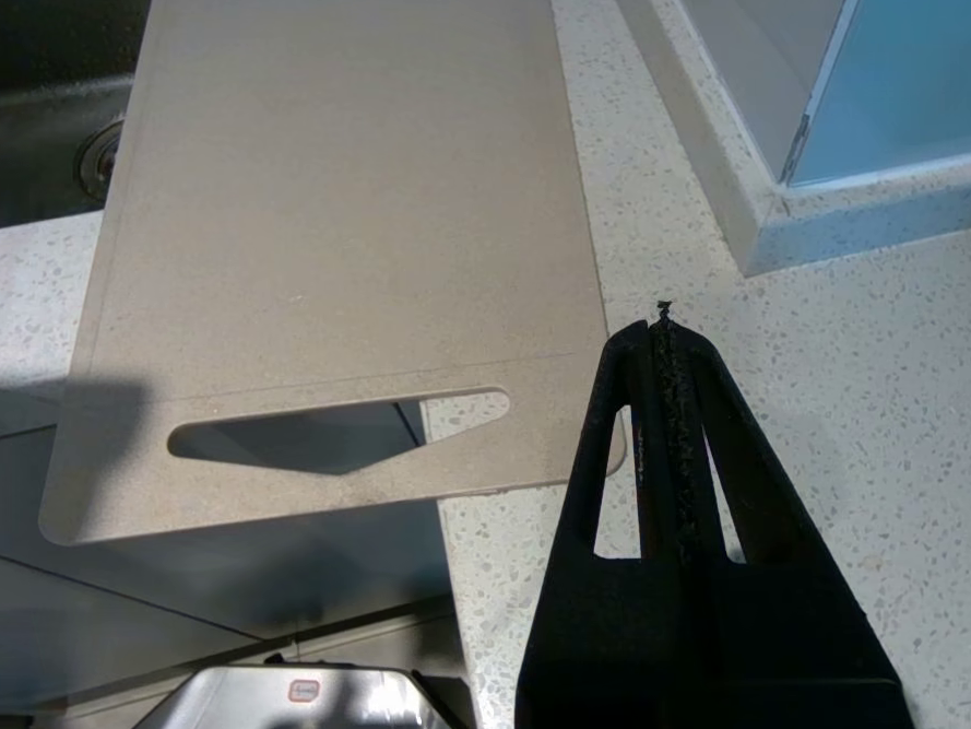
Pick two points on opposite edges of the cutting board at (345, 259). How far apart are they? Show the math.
Actual size ≈ 25.2 cm
Edge pixels: (95, 259), (593, 259)
Size in the image = 593 - 95 = 498 px
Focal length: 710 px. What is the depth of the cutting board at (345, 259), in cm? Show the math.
Distance from the camera = focal length · actual size / size in the image = 710 · 25.2 / 498 = 35.9 cm
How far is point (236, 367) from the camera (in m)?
0.327
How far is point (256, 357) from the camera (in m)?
0.330
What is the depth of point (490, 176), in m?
0.381
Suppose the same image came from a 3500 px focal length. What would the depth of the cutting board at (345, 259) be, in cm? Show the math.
Distance from the camera = focal length · actual size / size in the image = 3500 · 25.2 / 498 = 177.1 cm
